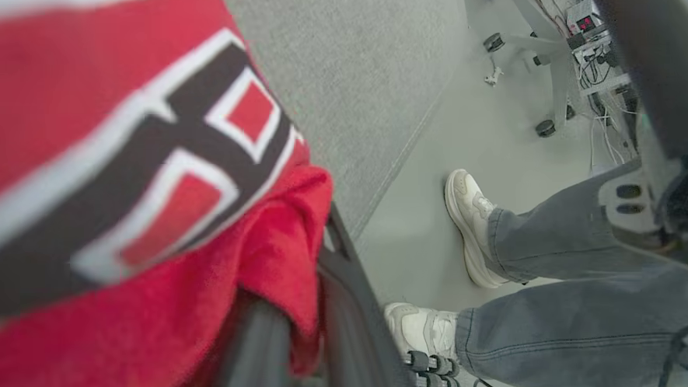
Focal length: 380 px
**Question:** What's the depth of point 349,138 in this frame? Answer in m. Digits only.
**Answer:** 0.202

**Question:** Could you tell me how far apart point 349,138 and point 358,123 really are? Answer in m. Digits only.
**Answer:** 0.015

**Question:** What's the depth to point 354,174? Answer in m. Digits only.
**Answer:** 0.200

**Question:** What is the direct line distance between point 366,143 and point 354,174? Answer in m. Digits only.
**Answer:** 0.024

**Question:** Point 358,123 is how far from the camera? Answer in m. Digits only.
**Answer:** 0.212

